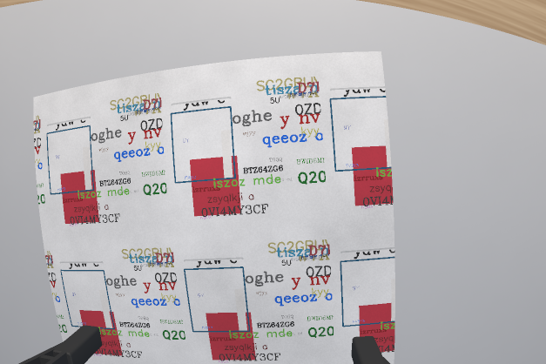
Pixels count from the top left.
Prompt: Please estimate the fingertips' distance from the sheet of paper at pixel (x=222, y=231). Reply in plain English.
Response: The Euclidean distance from the gripper fingertips to the sheet of paper at pixel (x=222, y=231) is 7.7 cm.

